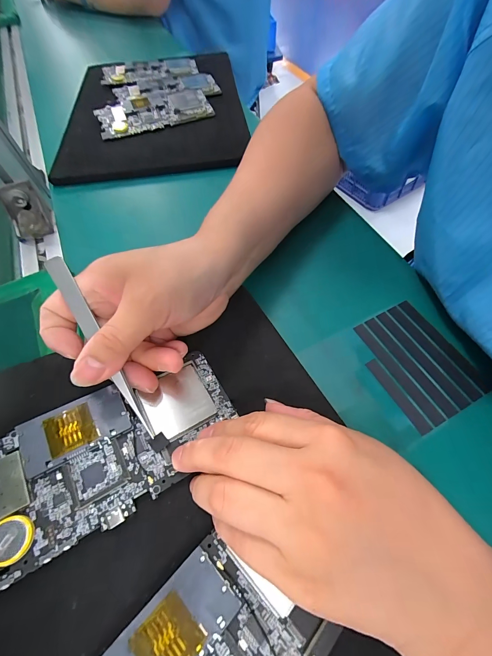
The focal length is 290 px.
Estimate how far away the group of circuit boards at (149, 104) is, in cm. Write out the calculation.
Edge pixels: (93, 114), (221, 90)
Real size parallel to the image plane ≈ 20.8 cm
Size in pixels = √((221 − 93)² + (114 − 90)²) = 130 px
Distance = focal length × real size / size in pixels = 290 × 20.8 / 130 = 46.4 cm
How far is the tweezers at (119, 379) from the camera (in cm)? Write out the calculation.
Edge pixels: (50, 258), (151, 438)
Real size parallel to the image plane ≈ 12.5 cm
Size in pixels = √((151 − 50)² + (438 − 258)²) = 206 px
Distance = focal length × real size / size in pixels = 290 × 12.5 / 206 = 17.6 cm
